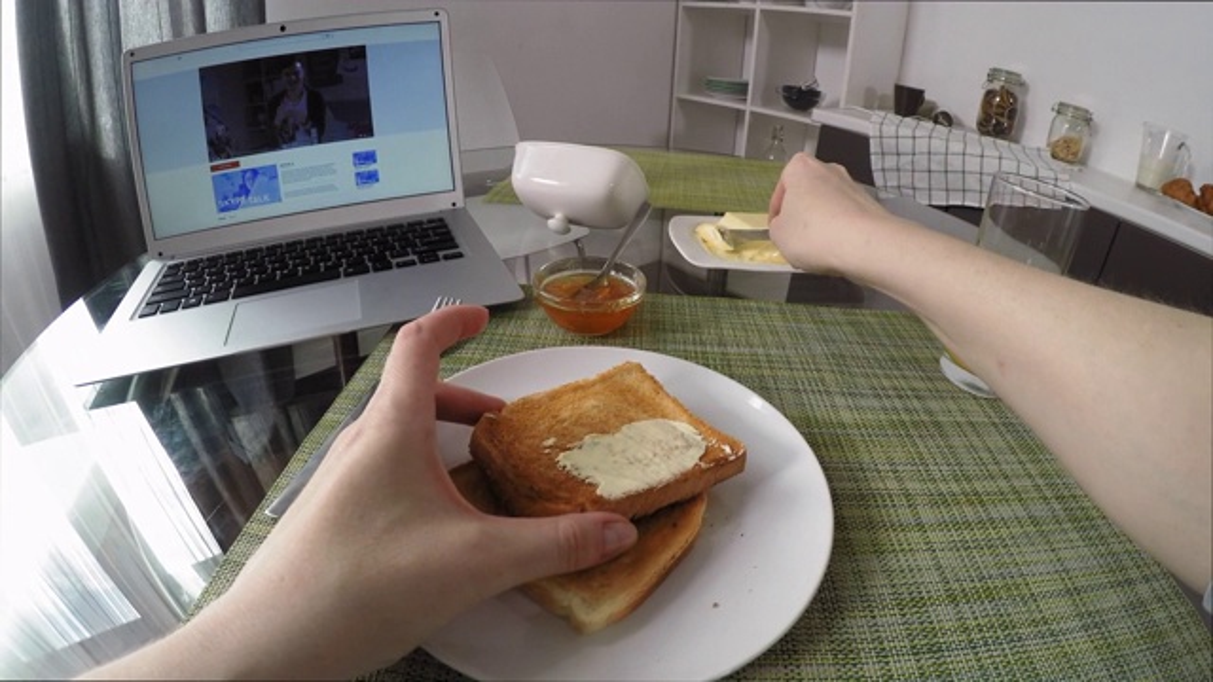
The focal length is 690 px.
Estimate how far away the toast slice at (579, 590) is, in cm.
45.4
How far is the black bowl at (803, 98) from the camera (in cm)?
269.3
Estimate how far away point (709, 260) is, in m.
1.003
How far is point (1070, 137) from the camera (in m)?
1.983
